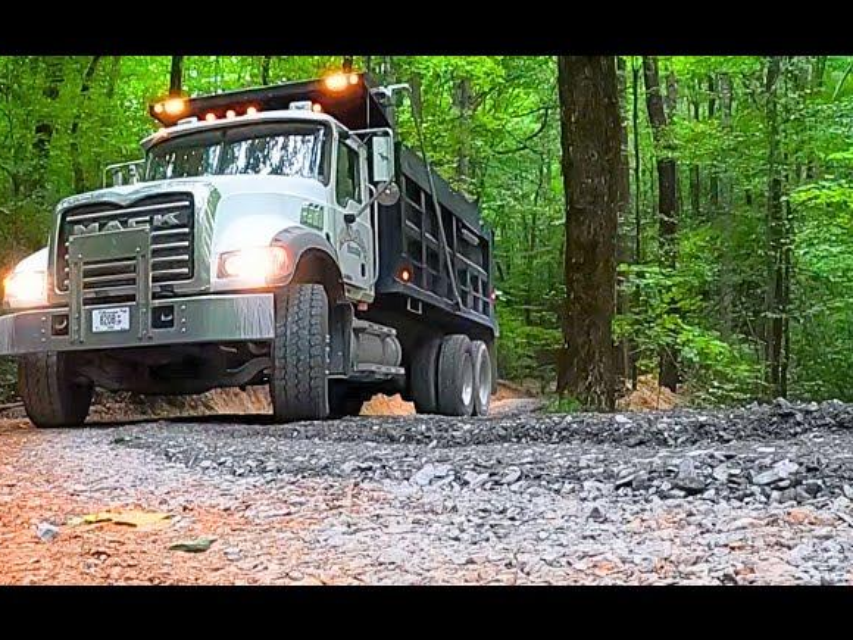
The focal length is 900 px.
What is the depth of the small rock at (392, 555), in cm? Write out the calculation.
Edges: (374, 555), (407, 556)
Physical size ~ 7.2 cm
Size in the image = sqrt((407 - 374)**2 + (556 - 555)**2) = 33 px
Distance from the camera = focal length * physical size / size in the image = 900 * 7.2 / 33 = 196.4 cm
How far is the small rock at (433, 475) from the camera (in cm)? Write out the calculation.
Edges: (411, 480), (450, 465)
Physical size ~ 14.6 cm
Size in the image = sqrt((450 - 411)**2 + (480 - 465)**2) = 42 px
Distance from the camera = focal length * physical size / size in the image = 900 * 14.6 / 42 = 312.9 cm
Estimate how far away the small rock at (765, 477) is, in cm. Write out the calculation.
Edges: (752, 482), (779, 474)
Physical size ~ 8.1 cm
Size in the image = sqrt((779 - 752)**2 + (482 - 474)**2) = 28 px
Distance from the camera = focal length * physical size / size in the image = 900 * 8.1 / 28 = 260.4 cm
